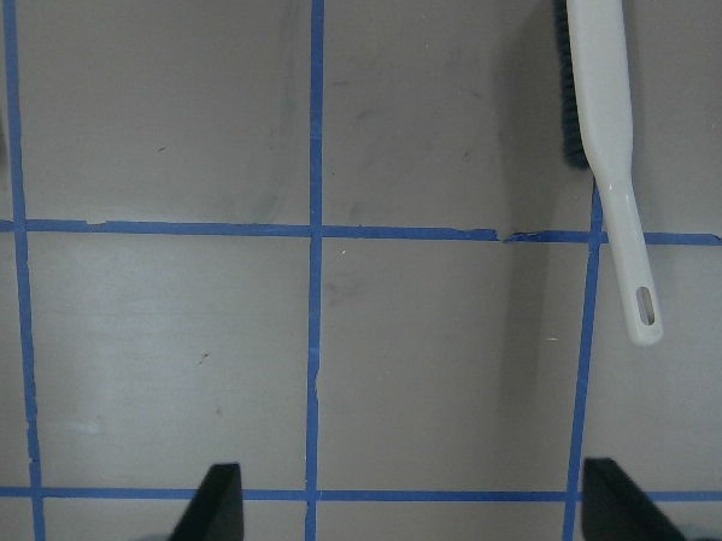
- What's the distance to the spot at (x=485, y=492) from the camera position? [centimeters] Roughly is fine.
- Somewhere near 51 centimeters.
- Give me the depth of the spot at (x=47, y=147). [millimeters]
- It's 458 millimeters away.
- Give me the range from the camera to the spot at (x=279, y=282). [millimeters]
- About 478 millimeters from the camera.
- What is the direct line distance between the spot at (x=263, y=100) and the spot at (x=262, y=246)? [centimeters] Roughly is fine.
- That's roughly 12 centimeters.
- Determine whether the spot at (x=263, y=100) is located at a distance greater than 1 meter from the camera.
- Nope.
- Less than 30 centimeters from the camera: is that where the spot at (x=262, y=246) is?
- Nope.
